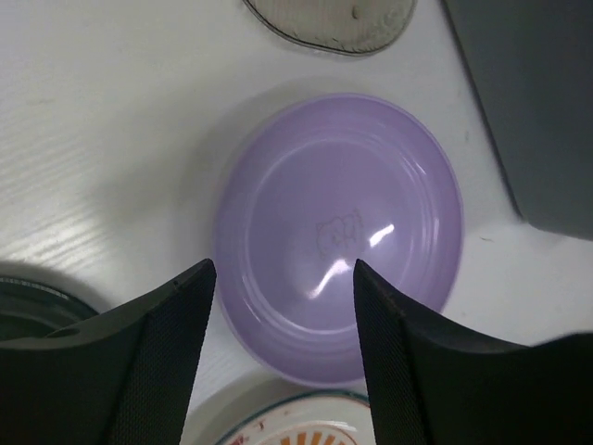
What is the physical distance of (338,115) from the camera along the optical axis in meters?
0.251

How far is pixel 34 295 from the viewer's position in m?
0.180

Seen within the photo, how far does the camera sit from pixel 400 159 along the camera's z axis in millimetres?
283

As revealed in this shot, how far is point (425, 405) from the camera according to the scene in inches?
2.52

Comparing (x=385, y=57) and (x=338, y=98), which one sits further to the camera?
(x=385, y=57)

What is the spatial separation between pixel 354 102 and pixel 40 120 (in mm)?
184

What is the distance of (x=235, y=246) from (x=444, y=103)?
208 mm

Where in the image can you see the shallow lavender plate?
[343,233]

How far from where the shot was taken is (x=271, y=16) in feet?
0.766

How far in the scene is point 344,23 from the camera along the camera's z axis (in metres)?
0.255

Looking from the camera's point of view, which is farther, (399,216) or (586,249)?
(586,249)

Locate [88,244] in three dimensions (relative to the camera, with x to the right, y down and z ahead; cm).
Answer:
(-11.7, 1.0, 20.3)

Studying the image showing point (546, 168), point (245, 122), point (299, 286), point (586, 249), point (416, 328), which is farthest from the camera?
point (586, 249)

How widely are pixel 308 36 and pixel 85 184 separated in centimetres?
16.9

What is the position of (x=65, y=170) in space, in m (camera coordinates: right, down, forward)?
(-0.125, -0.030, 0.195)

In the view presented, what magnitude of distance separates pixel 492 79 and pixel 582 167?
9.2 cm

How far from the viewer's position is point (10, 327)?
0.180 metres

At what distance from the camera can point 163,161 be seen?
0.215 meters
